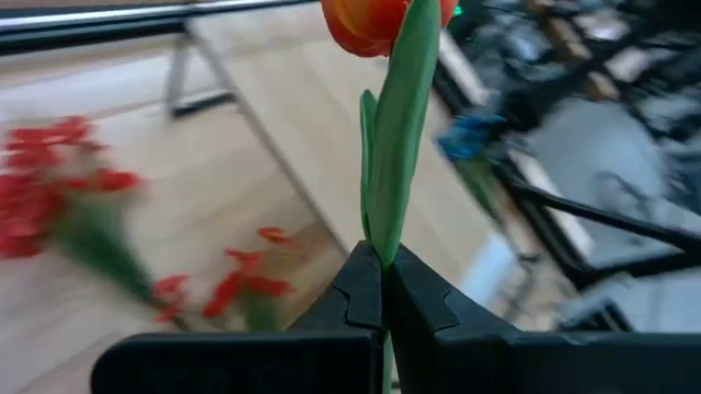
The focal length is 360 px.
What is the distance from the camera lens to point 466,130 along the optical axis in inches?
27.38

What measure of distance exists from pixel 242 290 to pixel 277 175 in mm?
158

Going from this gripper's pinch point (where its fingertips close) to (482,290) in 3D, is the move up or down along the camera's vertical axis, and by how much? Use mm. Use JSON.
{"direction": "down", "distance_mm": 79}

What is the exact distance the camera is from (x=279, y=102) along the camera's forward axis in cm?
33.8

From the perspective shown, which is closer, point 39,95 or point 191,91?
point 39,95

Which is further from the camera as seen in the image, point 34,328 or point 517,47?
point 517,47

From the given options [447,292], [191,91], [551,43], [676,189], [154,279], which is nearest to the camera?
[447,292]

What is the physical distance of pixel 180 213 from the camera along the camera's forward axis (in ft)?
1.290

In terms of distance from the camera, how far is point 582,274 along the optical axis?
706mm

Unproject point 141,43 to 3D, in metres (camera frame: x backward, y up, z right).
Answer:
(-0.449, 0.200, -0.270)

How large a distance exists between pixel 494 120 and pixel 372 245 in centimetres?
68.4

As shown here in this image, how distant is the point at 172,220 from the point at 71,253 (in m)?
0.092

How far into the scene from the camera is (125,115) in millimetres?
404

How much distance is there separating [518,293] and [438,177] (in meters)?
0.347

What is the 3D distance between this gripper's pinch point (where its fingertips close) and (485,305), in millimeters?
307

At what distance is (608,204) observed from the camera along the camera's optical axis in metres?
2.697

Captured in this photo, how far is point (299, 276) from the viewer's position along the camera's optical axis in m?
0.437

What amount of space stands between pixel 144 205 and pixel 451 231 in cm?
33.5

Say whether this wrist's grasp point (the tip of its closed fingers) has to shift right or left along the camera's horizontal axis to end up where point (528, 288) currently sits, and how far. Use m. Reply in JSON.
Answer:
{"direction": "right", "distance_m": 0.314}

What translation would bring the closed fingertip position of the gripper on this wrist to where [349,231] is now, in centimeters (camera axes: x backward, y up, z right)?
(-21.3, -1.0, -1.3)

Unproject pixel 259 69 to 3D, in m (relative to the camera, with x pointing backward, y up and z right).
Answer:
(-0.339, 0.125, -0.090)

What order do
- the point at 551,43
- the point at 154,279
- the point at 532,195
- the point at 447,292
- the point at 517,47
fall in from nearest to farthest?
the point at 447,292 → the point at 154,279 → the point at 532,195 → the point at 551,43 → the point at 517,47

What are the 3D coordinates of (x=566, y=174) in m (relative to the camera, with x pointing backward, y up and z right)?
(-2.562, 0.182, 1.556)

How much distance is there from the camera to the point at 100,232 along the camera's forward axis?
335 mm

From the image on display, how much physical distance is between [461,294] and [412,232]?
11.58 inches

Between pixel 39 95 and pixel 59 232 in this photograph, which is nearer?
pixel 59 232

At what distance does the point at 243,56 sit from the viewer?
33.6 cm
